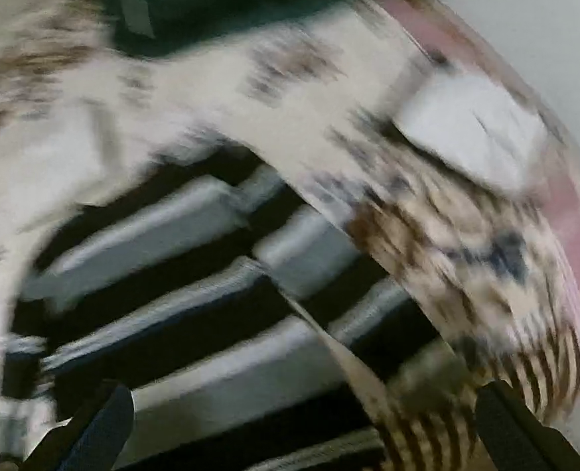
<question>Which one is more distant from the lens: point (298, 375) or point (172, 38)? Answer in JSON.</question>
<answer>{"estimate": "point (172, 38)"}</answer>
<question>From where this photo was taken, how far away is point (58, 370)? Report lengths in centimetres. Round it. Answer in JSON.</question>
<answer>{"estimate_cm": 51}</answer>
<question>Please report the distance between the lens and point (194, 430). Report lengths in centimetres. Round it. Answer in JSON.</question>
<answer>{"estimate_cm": 46}</answer>
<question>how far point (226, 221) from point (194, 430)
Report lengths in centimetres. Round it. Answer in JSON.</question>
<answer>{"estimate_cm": 29}</answer>
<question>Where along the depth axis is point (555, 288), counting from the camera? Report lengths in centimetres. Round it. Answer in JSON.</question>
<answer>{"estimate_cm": 48}</answer>
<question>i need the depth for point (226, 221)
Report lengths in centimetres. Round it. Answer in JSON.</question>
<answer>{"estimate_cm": 58}</answer>
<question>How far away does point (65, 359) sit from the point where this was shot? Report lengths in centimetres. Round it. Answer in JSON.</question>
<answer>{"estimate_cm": 52}</answer>
